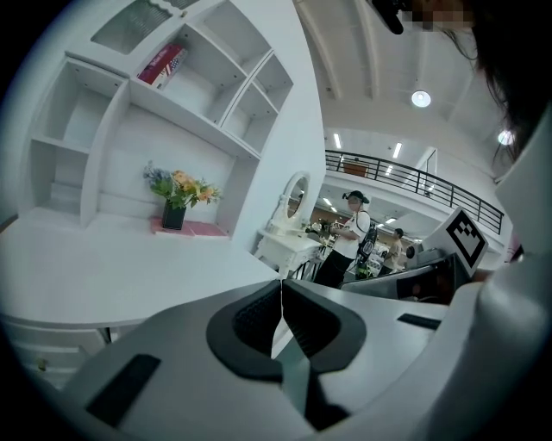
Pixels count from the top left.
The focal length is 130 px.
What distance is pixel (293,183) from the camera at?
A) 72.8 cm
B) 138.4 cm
B) 138.4 cm
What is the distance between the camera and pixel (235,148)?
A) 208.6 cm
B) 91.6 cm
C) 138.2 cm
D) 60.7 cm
D) 60.7 cm
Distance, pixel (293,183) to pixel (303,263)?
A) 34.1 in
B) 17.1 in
A) 34.1 in
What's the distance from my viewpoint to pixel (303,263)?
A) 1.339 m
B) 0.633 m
A) 1.339 m
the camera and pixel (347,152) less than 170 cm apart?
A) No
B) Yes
A) No
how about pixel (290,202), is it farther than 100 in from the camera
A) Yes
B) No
B) No
